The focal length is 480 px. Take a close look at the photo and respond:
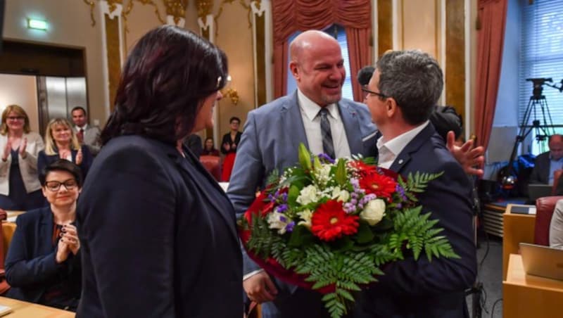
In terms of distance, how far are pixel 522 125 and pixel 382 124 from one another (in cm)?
575

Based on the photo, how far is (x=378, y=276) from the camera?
1.21 m

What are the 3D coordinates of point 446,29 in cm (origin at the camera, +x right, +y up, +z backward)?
(222, 173, -648)

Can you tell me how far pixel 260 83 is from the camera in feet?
28.6

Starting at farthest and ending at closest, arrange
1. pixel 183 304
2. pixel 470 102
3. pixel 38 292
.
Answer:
pixel 470 102 → pixel 38 292 → pixel 183 304

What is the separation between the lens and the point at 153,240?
92cm

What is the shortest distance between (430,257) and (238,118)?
7.87 m

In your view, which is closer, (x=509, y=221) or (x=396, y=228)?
(x=396, y=228)

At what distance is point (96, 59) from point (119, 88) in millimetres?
7817

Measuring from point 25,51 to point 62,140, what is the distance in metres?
4.06

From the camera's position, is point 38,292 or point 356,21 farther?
point 356,21

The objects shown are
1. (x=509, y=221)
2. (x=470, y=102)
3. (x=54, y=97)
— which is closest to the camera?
(x=509, y=221)

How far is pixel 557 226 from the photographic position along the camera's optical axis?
274 cm

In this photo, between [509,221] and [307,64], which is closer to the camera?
[307,64]

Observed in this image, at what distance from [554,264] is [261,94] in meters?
6.87

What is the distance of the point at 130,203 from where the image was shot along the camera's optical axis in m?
0.90

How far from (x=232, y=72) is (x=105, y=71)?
2.29 metres

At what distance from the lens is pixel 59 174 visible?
247 cm

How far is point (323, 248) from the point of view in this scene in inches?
45.4

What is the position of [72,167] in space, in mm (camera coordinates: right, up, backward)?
(-1090, -46, -2512)

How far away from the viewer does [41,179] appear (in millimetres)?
2525

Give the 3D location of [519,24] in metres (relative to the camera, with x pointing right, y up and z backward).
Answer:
(3.26, 1.83, -6.60)

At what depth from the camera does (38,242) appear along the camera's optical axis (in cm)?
238
